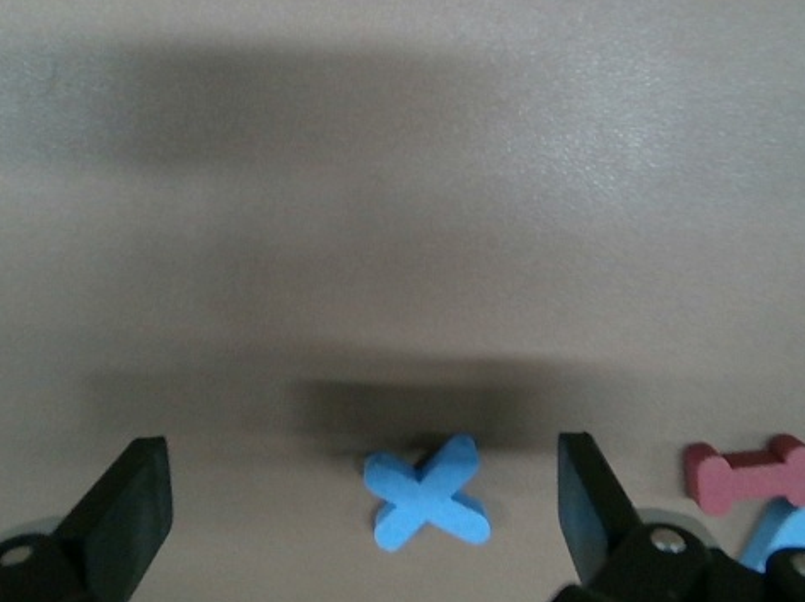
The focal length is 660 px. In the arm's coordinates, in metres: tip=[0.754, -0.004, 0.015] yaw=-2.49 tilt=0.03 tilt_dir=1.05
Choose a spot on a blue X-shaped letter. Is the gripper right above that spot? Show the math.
Blue X-shaped letter: at (426, 495)
Going straight down, the gripper lands at: (370, 419)
Gap right in the picture ≈ 0.015 m
Gap up in the picture ≈ -0.018 m
Picture right, in the arm's axes = (cos(yaw), sin(yaw)) = (cos(-2.49), sin(-2.49)) = (-0.795, -0.606)
Picture up, in the arm's axes = (-sin(yaw), cos(yaw)) = (0.606, -0.795)
Move = gap right × picture right + gap up × picture up = 0.015 × (-0.795, -0.606) + (-0.018) × (0.606, -0.795) = (-0.023, 0.005) m
Goal = tip + move = (0.754, -0.004) + (-0.023, 0.005) = (0.731, 0.001) m
Length of the move = √((-0.023)² + 0.005²) = 0.024 m
Lined up (within 0.02 m)? 0.024 ≥ 0.02, so no
